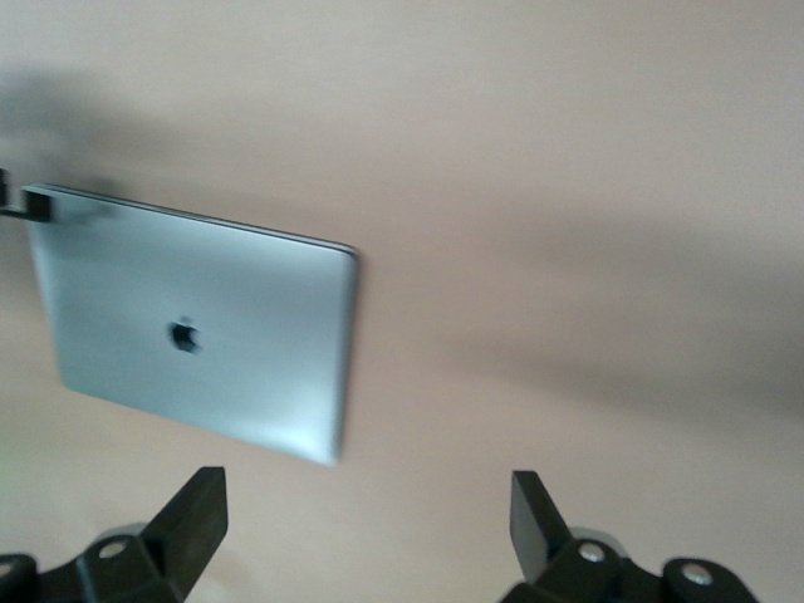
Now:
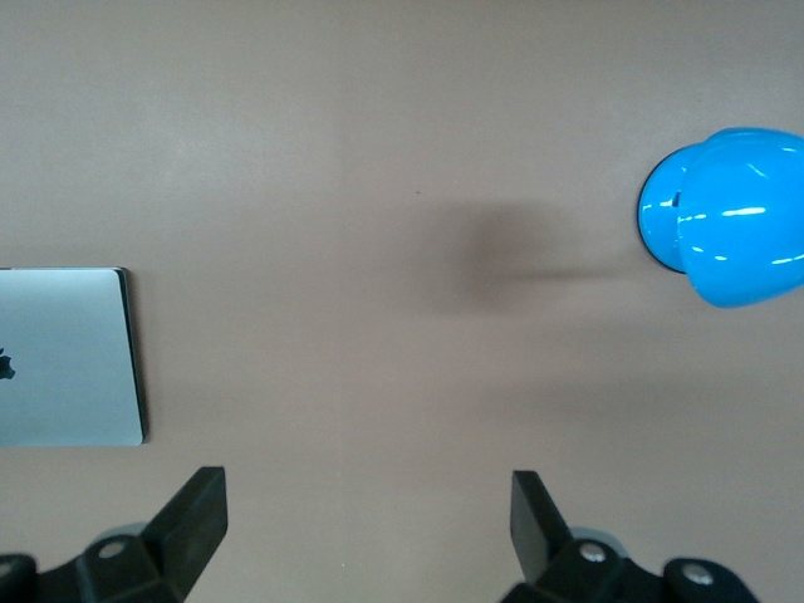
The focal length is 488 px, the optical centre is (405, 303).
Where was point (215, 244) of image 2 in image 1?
[499, 246]
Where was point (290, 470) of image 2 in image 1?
[509, 546]
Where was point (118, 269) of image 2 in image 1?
[351, 251]
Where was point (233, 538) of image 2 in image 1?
[412, 589]
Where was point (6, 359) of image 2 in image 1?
[190, 331]
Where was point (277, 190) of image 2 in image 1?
[624, 185]
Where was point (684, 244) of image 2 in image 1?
out of view
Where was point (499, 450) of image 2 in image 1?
out of view
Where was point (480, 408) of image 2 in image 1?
out of view
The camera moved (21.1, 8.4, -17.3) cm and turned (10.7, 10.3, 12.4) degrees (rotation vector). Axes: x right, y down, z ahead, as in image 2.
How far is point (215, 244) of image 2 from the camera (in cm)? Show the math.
Same point in image 1: (499, 246)
Lens distortion: small
With the camera's turn undone = (499, 246) rotated by (-10.7, -10.3, -12.4) degrees = (406, 328)
Disparity in x = 406 - 215 = 191 px
Pixels from centre = 406 - 405 = 1 px
Depth = (focal length * move right - pixels from centre * move ahead) / disparity = (488 * 21.1 - 1 * (-17.3)) / 191 = (10296.8 - (-17.3)) / 191 = 10314.1 / 191 = 54.0 cm
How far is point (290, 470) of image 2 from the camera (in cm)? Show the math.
Same point in image 1: (509, 546)
Lens distortion: small
With the camera's turn undone = (509, 546) rotated by (-10.7, -10.3, -12.4) degrees = (491, 639)
Disparity in x = 491 - 290 = 201 px
Pixels from centre = 491 - 405 = 86 px
Depth = (focal length * move right - pixels from centre * move ahead) / disparity = (488 * 21.1 - 86 * (-17.3)) / 201 = (10296.8 - (-1487.8)) / 201 = 11784.6 / 201 = 58.6 cm
